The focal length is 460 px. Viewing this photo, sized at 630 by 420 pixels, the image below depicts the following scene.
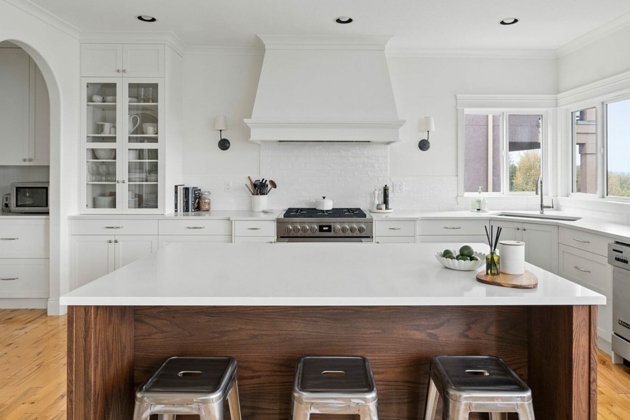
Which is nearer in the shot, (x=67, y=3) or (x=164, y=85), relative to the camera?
(x=67, y=3)

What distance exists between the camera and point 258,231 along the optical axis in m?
4.21

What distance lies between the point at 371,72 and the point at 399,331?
3049 millimetres

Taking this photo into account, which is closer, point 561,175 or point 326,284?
point 326,284

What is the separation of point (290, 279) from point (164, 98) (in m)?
3.15

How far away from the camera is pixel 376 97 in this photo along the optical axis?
4.30 meters

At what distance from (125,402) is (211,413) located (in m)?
0.58

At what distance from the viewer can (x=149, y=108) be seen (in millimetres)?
4341

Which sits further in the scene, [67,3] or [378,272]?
[67,3]

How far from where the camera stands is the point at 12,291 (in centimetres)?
428

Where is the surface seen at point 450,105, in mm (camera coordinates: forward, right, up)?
(4790, 1453, 1120)

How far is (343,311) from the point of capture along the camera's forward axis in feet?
6.23

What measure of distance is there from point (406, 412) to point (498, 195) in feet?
11.4

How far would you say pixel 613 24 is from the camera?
3.69 metres

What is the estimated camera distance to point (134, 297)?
1538 millimetres

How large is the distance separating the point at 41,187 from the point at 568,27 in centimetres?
505

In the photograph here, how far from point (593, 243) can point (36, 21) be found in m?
4.66

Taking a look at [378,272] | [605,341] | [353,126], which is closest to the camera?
[378,272]

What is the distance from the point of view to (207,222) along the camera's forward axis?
426 centimetres

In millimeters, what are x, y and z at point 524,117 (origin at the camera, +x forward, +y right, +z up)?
(4854, 2279, 1013)

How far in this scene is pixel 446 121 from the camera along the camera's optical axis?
4.81 metres

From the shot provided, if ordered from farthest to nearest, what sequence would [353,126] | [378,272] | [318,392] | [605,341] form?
1. [353,126]
2. [605,341]
3. [378,272]
4. [318,392]

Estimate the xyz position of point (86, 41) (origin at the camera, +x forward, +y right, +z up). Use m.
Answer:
(4.25, -2.15, 1.59)
